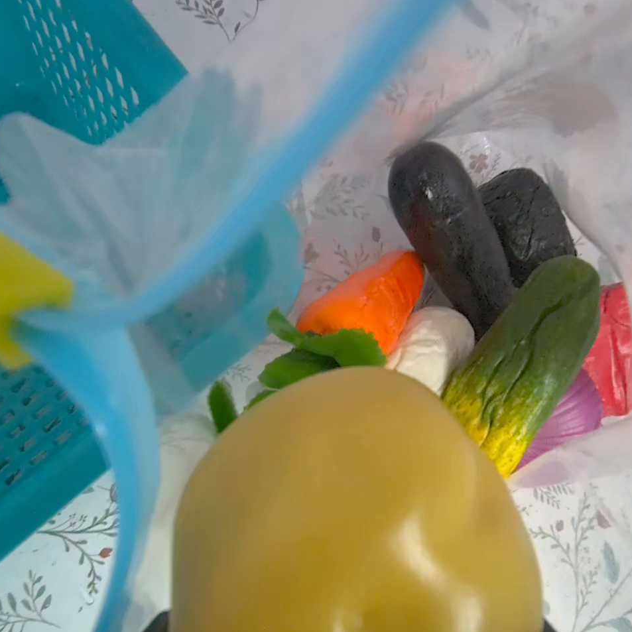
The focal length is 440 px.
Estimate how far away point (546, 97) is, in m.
0.330
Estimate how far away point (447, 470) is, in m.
0.068
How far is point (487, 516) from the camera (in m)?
0.070
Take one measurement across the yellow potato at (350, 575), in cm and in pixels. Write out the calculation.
True span ~ 5.8 cm
Edge pixels: (174, 575), (540, 575)
Span in the image = 540 - 174 = 366 px
